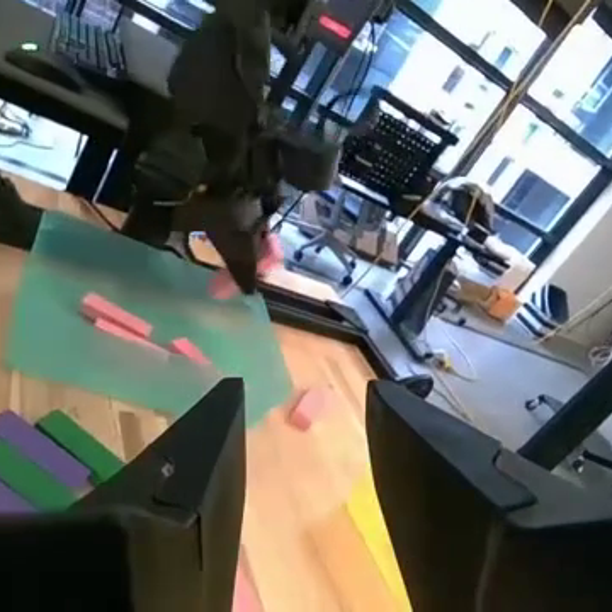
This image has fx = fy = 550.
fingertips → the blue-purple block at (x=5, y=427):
334 millimetres.
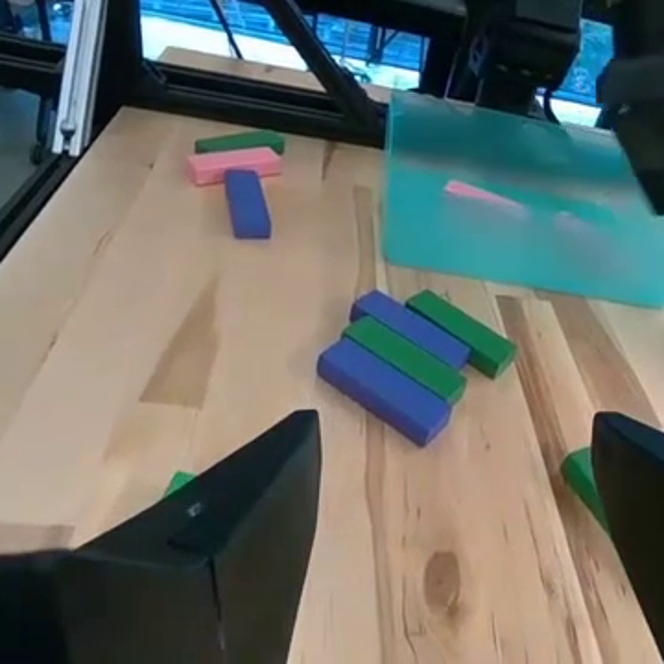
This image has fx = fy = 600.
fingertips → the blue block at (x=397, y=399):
211 millimetres.
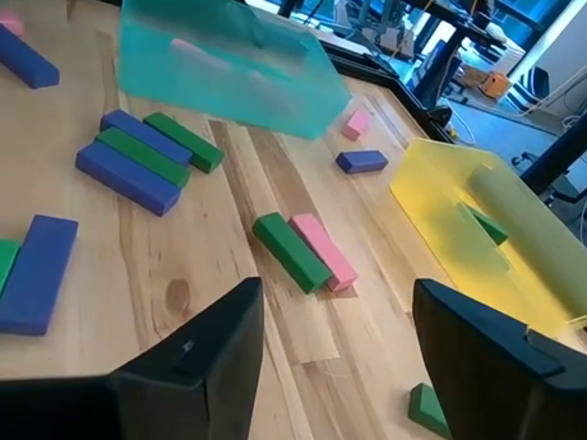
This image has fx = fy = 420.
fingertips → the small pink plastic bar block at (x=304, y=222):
262 millimetres.
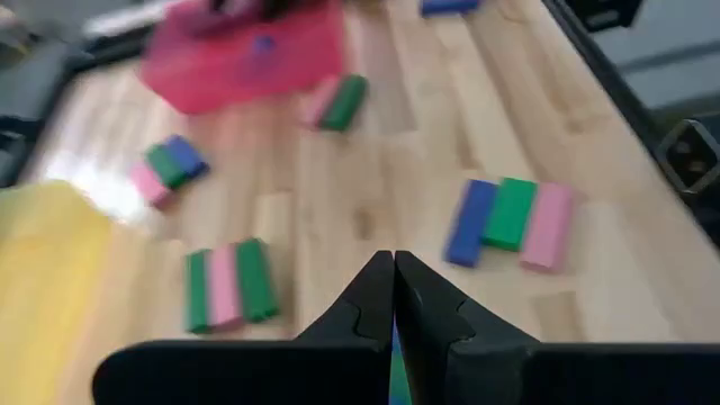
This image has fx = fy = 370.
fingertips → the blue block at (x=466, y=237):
201 millimetres.
